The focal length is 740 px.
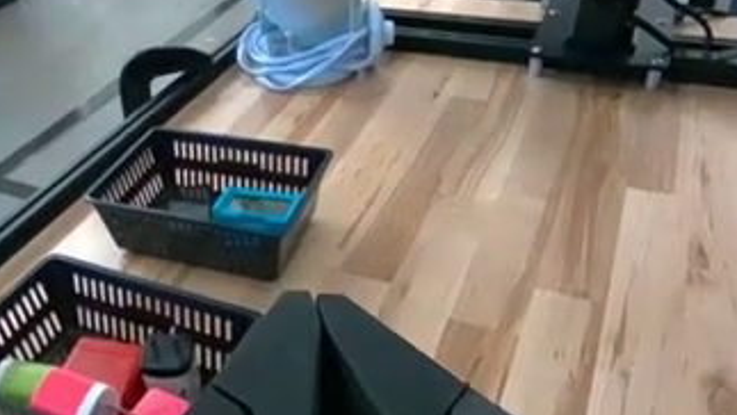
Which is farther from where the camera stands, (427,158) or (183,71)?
(183,71)

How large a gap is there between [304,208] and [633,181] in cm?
27.2

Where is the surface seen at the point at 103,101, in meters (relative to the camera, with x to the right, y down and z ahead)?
(-1.001, -0.404, 2.678)

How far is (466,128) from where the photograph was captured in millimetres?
698

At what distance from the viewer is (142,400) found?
1.271 ft

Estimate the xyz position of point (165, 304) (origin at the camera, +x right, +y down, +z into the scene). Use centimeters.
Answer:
(-12.2, 5.8, 43.2)

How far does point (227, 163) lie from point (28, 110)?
2.374 metres

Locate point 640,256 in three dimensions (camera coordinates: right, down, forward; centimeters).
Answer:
(18.3, 3.4, 54.9)

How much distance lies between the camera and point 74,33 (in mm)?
3229

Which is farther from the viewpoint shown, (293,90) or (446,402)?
(293,90)

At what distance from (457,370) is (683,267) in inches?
7.23

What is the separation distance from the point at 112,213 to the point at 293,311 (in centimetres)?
45.1

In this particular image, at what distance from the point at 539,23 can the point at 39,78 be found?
2.535m

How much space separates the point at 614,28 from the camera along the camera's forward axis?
760 millimetres

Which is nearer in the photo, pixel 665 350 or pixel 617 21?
pixel 665 350

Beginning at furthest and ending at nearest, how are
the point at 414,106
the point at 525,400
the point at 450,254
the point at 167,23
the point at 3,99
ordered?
the point at 167,23, the point at 3,99, the point at 414,106, the point at 450,254, the point at 525,400

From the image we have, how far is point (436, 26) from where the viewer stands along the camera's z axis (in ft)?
2.852

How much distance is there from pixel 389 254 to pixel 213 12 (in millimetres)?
3104

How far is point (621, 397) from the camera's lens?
1.459 feet

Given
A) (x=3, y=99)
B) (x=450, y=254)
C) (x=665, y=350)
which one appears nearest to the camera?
(x=665, y=350)

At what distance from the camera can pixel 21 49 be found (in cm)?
308.9

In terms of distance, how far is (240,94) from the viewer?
76.7 centimetres

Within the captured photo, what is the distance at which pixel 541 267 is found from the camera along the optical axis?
21.11 inches
